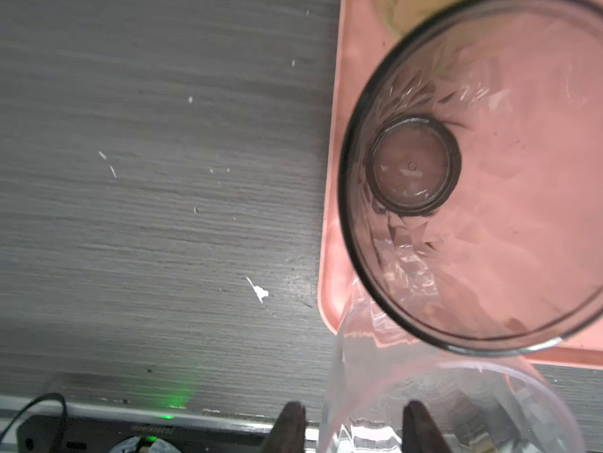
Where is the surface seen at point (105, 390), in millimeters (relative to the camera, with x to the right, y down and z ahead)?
(-148, 119, 277)

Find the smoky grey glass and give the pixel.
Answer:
(508, 169)

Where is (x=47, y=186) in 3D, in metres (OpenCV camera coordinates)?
(-0.165, -0.024, 0.248)

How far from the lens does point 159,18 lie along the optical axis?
0.215 meters

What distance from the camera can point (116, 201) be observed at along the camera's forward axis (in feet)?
0.798

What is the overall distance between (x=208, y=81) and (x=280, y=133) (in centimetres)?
5.3

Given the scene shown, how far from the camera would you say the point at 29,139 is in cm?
24.2

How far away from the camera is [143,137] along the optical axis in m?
0.231

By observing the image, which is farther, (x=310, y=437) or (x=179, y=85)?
(x=310, y=437)

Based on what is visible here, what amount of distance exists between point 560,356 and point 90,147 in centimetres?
35.6

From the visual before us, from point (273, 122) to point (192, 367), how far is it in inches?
7.14

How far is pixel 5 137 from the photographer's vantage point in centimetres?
24.4

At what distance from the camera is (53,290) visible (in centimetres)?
26.4

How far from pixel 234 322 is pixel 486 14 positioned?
23.0 cm

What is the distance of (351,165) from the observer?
7.9 centimetres

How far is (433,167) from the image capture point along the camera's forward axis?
202 millimetres

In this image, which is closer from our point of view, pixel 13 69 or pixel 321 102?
pixel 321 102
